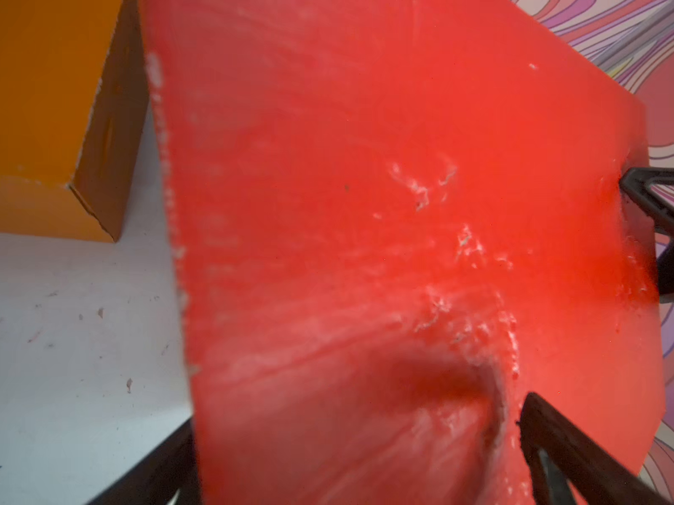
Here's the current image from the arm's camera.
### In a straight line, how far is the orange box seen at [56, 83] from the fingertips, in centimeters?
25.7

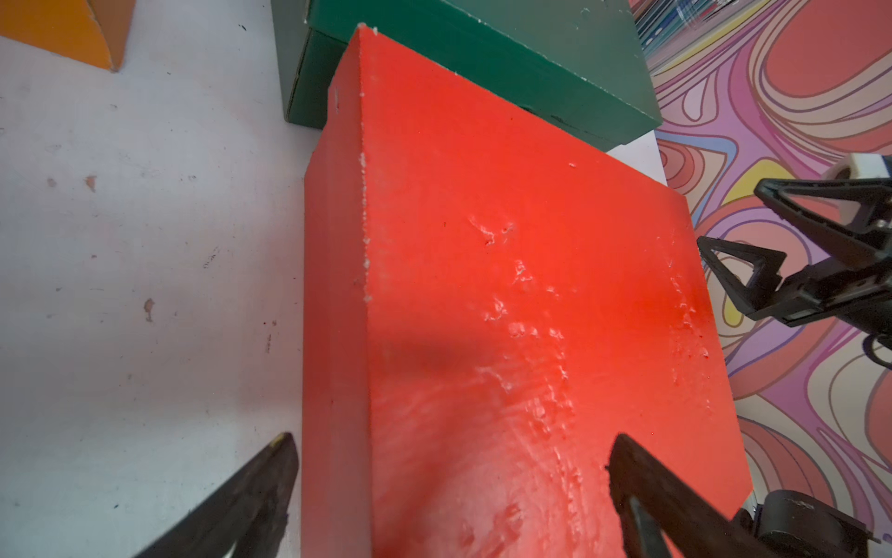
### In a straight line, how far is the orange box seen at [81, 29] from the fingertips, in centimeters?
23.4

